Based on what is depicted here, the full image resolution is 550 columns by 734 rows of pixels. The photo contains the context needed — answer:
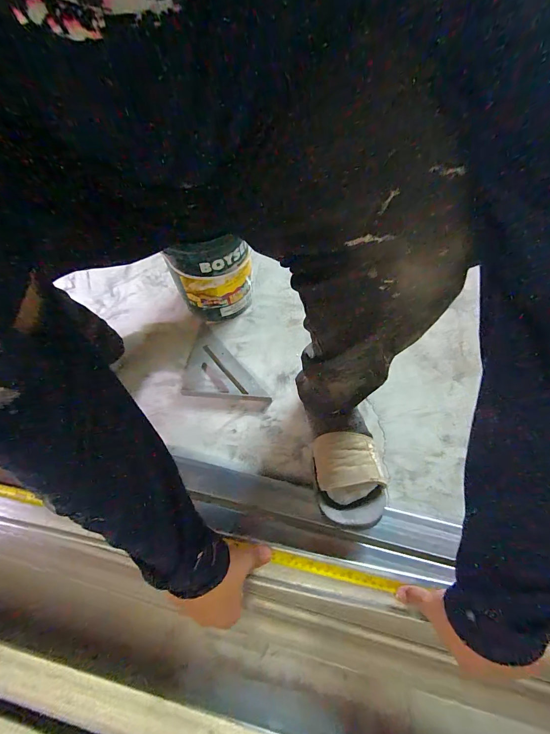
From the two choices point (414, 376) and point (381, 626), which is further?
point (414, 376)

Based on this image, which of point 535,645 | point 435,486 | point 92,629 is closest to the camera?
point 535,645

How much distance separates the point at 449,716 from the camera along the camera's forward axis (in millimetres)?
351

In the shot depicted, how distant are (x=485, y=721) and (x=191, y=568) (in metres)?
0.397

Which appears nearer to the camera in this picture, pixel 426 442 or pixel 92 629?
pixel 92 629

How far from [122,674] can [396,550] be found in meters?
0.382

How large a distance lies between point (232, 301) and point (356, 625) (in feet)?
1.914

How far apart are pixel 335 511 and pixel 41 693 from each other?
412 millimetres

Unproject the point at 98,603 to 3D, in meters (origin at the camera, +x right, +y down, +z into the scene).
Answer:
(-0.228, 0.308, 0.405)

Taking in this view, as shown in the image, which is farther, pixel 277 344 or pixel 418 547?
pixel 277 344

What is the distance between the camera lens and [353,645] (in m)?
0.404

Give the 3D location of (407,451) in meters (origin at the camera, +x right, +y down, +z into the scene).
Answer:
(0.230, 0.147, 0.547)

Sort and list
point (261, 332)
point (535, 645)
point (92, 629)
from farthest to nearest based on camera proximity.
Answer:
point (261, 332) → point (92, 629) → point (535, 645)

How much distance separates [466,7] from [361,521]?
465mm

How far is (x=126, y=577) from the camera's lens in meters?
0.431

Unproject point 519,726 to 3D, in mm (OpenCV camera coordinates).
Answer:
(287, 421, 342)

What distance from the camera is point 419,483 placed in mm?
510

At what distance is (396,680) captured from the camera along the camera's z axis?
37.2 centimetres

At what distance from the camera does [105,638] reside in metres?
0.383

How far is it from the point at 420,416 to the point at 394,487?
0.136 metres

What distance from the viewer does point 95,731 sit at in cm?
34.9

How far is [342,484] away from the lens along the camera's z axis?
0.439m

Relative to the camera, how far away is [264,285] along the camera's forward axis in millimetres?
726
